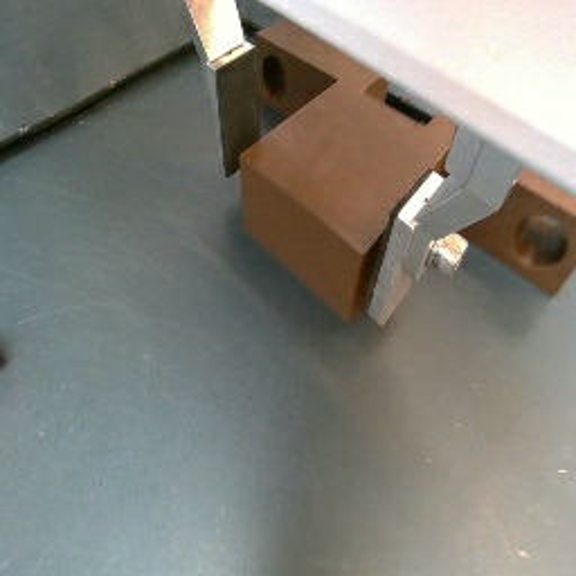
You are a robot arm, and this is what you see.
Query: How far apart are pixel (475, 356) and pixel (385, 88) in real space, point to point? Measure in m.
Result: 0.118 metres
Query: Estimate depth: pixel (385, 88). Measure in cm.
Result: 19.1 centimetres
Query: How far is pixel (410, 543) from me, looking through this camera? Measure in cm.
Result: 10.2 centimetres
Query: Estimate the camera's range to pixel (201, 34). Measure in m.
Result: 0.137 metres
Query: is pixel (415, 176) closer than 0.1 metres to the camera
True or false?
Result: false
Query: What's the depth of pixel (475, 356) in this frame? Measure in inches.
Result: 5.3 inches
